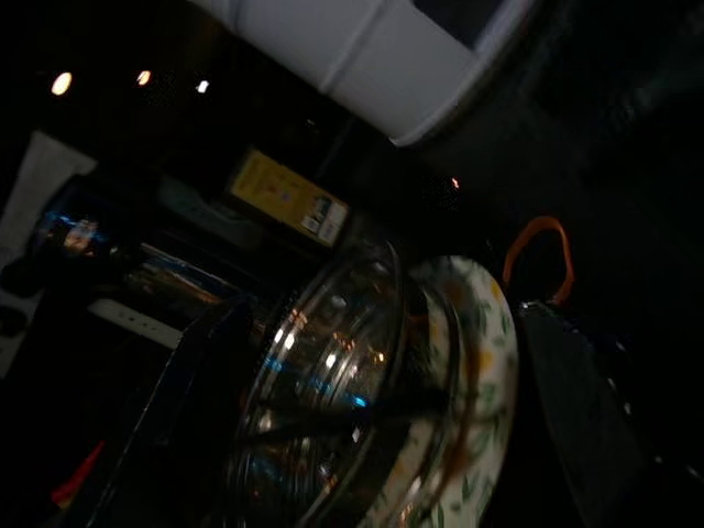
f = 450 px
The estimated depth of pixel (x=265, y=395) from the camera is 30cm.
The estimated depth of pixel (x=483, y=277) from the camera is 22cm.
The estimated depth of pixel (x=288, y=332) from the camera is 31cm.
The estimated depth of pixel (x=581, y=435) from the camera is 8cm.
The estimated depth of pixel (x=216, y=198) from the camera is 48cm.
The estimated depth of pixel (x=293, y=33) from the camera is 38cm.
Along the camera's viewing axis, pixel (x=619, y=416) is 7cm out.
